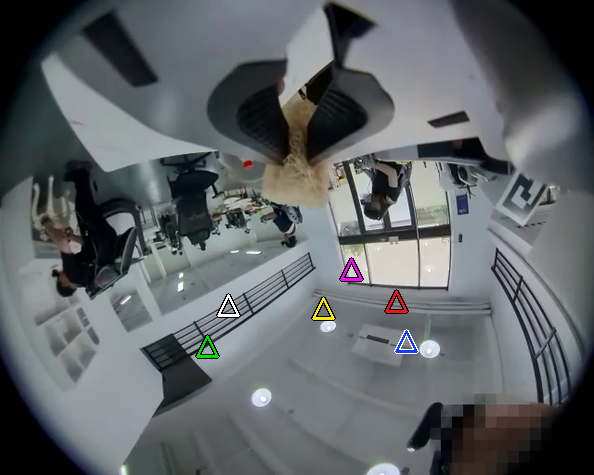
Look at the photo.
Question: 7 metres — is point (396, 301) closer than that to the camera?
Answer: Yes

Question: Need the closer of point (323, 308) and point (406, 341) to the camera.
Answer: Point (406, 341)

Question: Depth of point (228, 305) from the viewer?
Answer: 3.40 metres

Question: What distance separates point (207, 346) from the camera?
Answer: 2.73 metres

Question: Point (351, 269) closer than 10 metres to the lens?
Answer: Yes

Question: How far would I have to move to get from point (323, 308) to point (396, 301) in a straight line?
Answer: 3.02 metres

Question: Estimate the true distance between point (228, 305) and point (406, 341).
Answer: 4.86 metres

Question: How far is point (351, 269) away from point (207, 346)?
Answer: 5.17 metres

